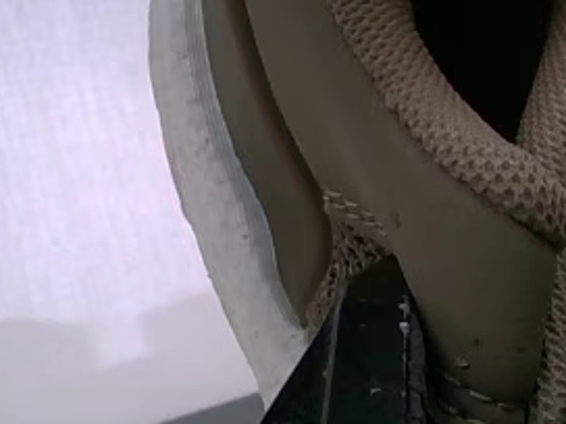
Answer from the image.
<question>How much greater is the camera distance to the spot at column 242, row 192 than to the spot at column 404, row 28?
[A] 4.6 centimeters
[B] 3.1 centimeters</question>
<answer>A</answer>
